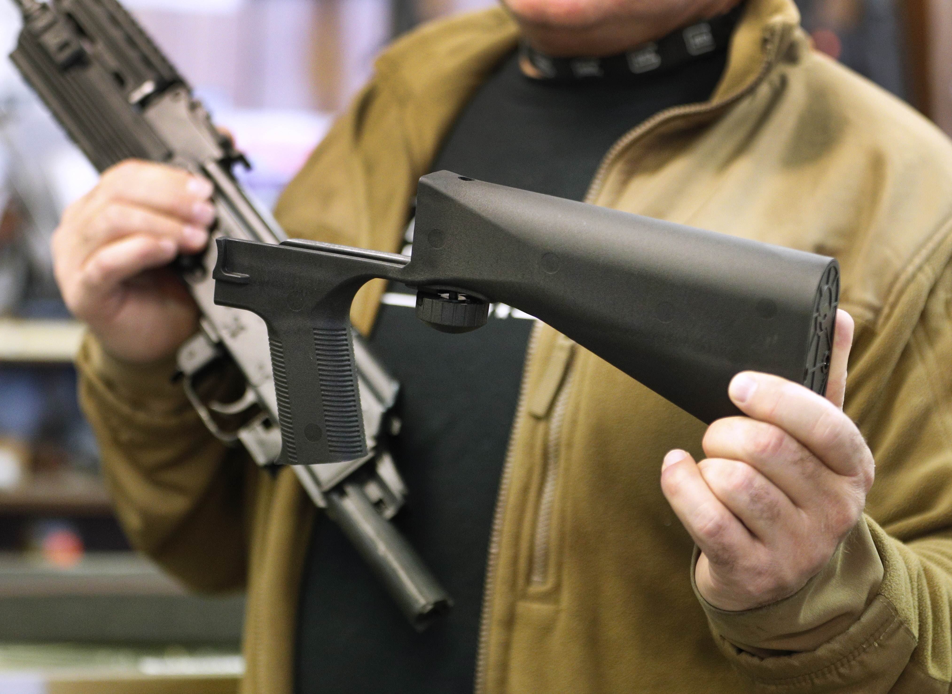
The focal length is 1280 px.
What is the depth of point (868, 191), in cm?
73.0
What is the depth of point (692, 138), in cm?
77.8
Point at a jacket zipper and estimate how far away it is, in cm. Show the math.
Location: (568, 374)
Endpoints: (473, 688), (768, 36)
Span in the image = sqrt((768 - 473)^2 + (688 - 36)^2) = 716 px
Physical span: about 42.1 cm
Distance = focal length * physical span / span in the image = 1280 * 42.1 / 716 = 75.3 cm
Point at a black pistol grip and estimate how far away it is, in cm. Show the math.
Location: (301, 345)
Endpoints: (261, 244), (345, 459)
Span in the image = sqrt((345 - 261)^2 + (459 - 244)^2) = 231 px
Physical span: about 12.0 cm
Distance = focal length * physical span / span in the image = 1280 * 12.0 / 231 = 66.5 cm
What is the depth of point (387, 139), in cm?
90.5
